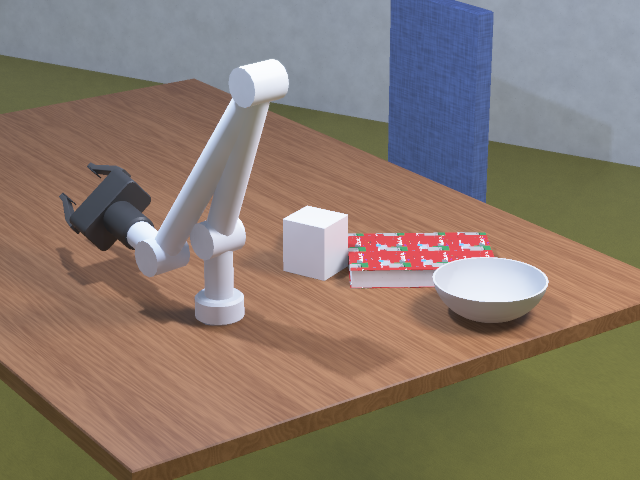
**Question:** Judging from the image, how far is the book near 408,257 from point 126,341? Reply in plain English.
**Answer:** It's about 0.5 metres.

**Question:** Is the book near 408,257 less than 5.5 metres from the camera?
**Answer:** yes

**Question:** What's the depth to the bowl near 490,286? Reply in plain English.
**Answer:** Roughly 2.3 metres from the viewpoint.

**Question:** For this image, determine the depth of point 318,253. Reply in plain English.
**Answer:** Maybe 2.4 metres.

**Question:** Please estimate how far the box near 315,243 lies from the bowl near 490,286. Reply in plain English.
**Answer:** Close to 0.3 metres.

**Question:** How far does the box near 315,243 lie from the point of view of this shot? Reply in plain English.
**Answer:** The depth is 2.4 metres.

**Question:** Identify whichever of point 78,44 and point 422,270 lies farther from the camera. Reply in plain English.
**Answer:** That would be point 78,44.

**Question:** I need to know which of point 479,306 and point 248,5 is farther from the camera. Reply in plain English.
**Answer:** I think point 248,5.

